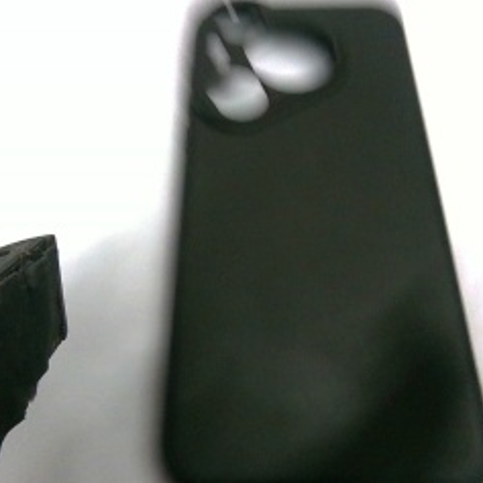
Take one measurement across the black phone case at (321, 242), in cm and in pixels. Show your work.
Physical size ≈ 8.6 cm
Edges: (178, 242), (447, 242)
Size in pixels = 447 − 178 = 269 px
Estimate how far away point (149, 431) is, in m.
0.12
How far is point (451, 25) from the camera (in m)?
0.18
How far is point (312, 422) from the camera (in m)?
0.10
